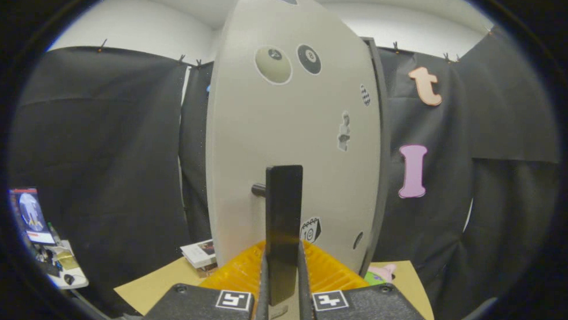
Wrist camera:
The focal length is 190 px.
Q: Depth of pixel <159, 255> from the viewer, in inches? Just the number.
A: 33.5
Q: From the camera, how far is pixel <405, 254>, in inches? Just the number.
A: 31.6
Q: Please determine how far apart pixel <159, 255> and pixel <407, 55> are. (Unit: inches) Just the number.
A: 83.3
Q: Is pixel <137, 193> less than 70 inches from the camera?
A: yes
